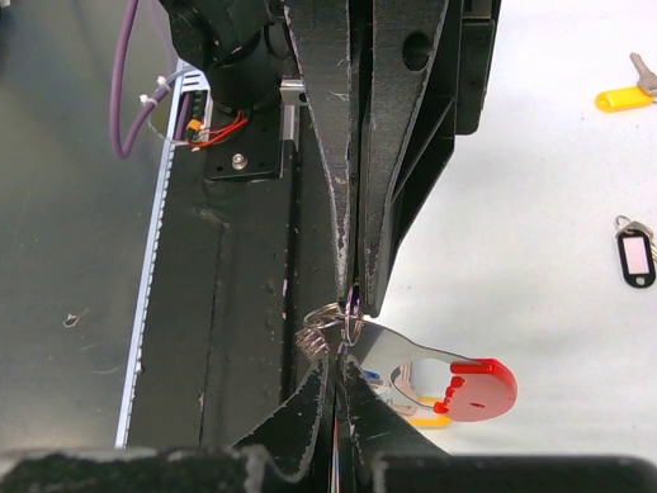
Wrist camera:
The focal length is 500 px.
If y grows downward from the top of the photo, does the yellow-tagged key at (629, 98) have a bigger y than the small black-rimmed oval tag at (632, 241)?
no
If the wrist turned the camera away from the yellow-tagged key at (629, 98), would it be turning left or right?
left
